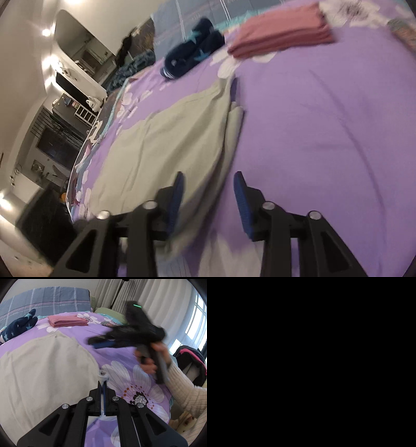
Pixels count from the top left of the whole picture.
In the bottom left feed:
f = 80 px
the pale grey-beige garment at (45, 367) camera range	14.3 centimeters
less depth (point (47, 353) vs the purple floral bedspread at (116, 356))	point (47, 353)
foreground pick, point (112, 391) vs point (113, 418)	point (112, 391)
